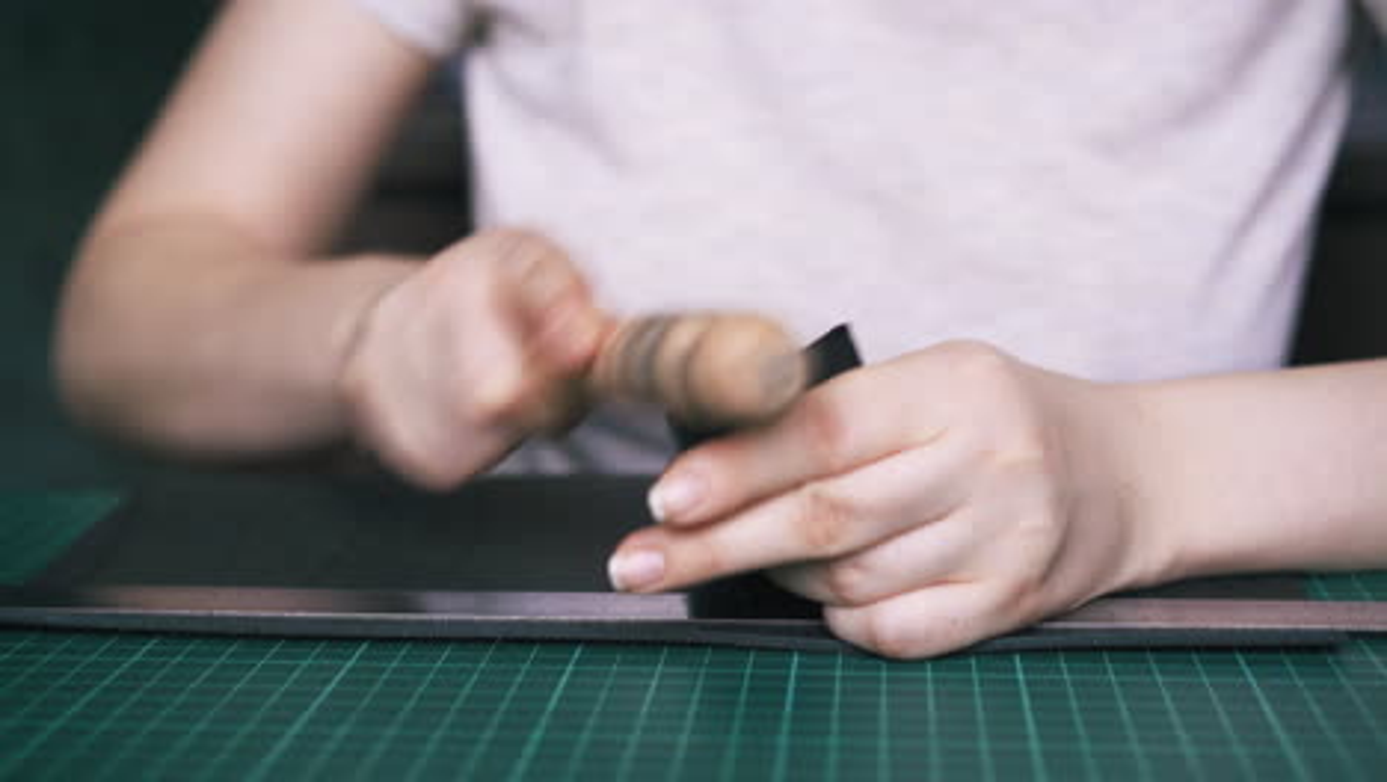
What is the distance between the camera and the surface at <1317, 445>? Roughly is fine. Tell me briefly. 955 mm, roughly.
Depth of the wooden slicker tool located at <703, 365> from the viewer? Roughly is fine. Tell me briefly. Close to 729 mm.
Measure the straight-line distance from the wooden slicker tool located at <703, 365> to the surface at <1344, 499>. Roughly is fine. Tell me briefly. Looks like 369 mm.
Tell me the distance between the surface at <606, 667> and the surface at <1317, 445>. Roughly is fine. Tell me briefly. Best guess: 345 mm.
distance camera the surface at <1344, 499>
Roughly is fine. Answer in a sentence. The camera is 947 mm from the surface at <1344, 499>.
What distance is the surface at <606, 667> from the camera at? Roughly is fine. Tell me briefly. Estimated at 874 mm.
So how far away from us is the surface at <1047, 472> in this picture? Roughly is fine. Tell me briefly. 860 mm.
